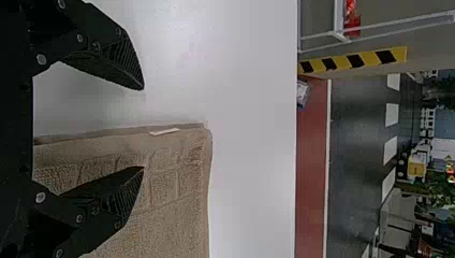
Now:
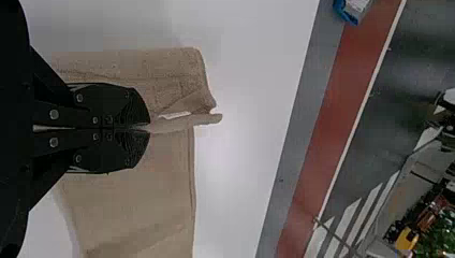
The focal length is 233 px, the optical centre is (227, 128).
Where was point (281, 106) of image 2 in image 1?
[285, 235]
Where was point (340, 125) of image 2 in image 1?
[313, 196]
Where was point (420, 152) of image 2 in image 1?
[387, 202]
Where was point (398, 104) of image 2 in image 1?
[354, 164]
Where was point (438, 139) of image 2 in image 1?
[396, 186]
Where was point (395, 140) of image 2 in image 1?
[363, 197]
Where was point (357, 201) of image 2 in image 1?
out of view
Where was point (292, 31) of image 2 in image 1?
[281, 162]
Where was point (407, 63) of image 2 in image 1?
[348, 129]
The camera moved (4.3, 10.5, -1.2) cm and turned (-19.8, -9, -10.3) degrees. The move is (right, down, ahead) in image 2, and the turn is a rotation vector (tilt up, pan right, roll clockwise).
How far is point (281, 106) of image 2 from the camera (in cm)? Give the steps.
In image 1: (285, 235)
Lens distortion: small
With the camera's turn undone = (285, 235) rotated by (19.8, 9, 10.3) degrees = (306, 162)
Parallax in y = 162 − 106 = 56 px
Pixels from centre = 162 − 128 = 34 px
Depth = (focal length × move down − pixels from centre × move ahead) ÷ parallax = (233 × 10.5 − 34 × (-1.2)) ÷ 56 = (2446.5 − (-40.8)) ÷ 56 = 2487.3 ÷ 56 = 44.4 cm
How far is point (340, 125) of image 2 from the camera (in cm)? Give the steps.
In image 1: (313, 196)
Lens distortion: small
With the camera's turn undone = (313, 196) rotated by (19.8, 9, 10.3) degrees = (345, 133)
Parallax in y = 133 − 125 = 8 px, too small to triangulate
Estimated depth ≈ 258.2 cm
